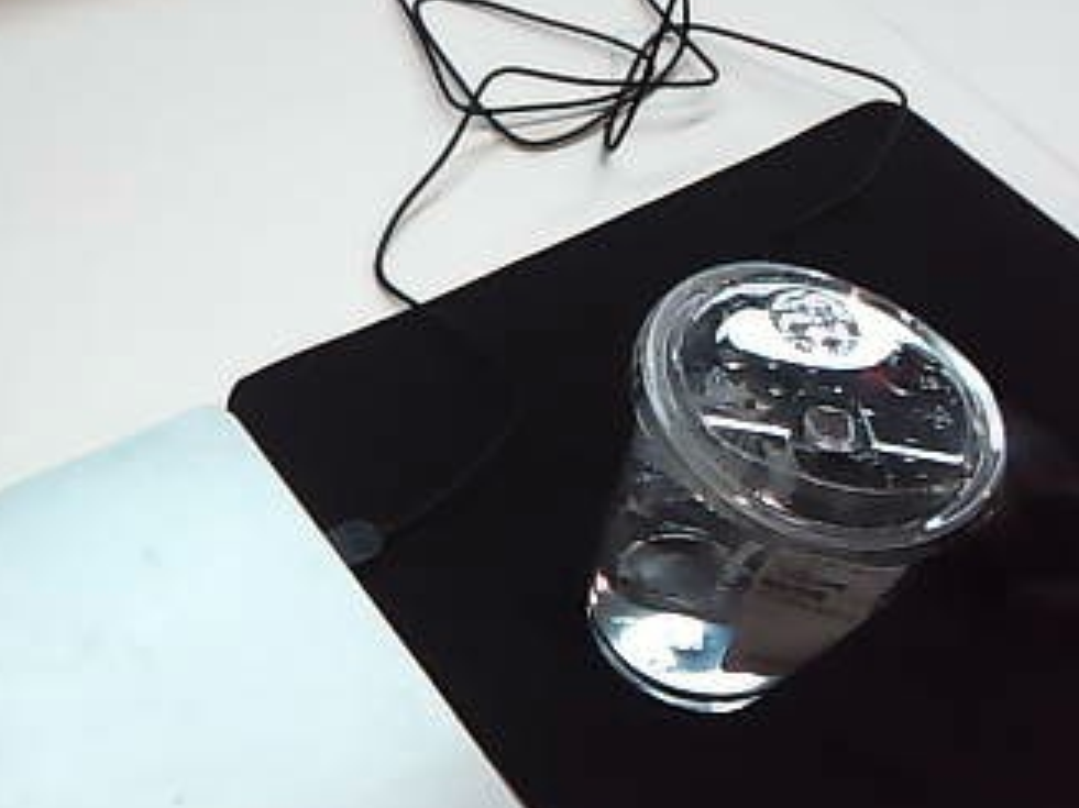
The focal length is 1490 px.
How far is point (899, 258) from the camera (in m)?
0.615
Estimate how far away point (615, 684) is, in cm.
46.9
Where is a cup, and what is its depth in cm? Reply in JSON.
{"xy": [786, 479], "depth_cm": 37.9}
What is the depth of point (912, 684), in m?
0.483
